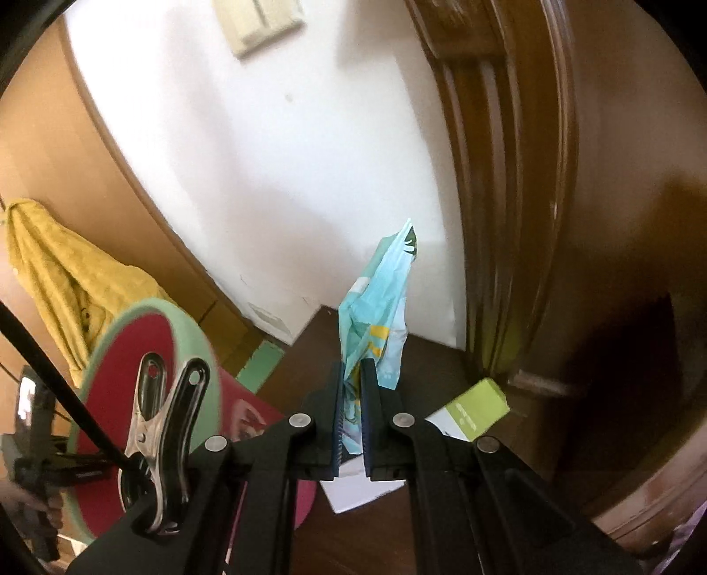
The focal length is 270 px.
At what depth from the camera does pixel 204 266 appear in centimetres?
85.8

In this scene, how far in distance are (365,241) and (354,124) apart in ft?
0.497

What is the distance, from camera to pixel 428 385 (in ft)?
1.139

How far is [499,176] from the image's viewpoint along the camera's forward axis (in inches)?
6.00

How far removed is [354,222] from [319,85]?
0.548ft

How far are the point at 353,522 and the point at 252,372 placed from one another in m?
1.029

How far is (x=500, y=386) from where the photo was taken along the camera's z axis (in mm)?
300

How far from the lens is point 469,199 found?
0.181 meters

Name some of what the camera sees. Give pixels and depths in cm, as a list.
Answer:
- light blue wrapper [379, 304]: 12.4 cm
- green-and-white carton [468, 411]: 29.7 cm

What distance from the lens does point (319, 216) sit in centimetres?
34.6

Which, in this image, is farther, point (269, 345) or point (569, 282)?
point (269, 345)

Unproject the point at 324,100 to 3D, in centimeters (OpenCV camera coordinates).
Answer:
(-2.9, -18.2, 20.8)

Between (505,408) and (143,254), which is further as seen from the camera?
(143,254)

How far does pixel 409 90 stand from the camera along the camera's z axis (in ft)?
0.552

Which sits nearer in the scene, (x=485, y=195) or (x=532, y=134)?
(x=532, y=134)

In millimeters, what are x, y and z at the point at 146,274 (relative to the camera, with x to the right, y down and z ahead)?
(-589, -57, 606)

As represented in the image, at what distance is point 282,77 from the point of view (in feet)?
0.659
